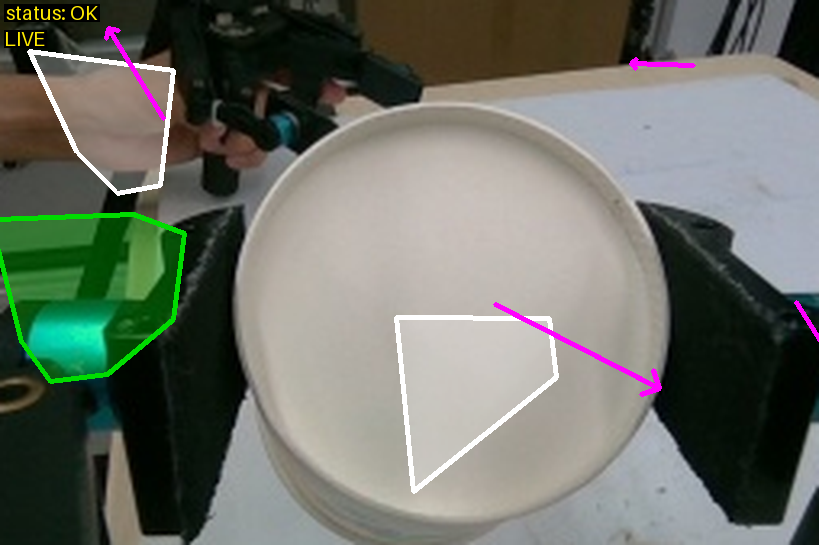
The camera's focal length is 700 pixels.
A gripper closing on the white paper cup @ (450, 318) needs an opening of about 6cm.
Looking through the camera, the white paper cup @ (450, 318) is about 9cm away.
